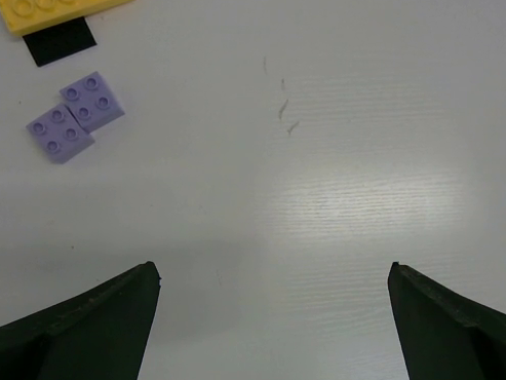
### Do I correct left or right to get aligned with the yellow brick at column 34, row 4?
left

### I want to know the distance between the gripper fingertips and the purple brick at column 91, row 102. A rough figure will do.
23 centimetres

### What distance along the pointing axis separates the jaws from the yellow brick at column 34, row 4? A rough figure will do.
23 centimetres

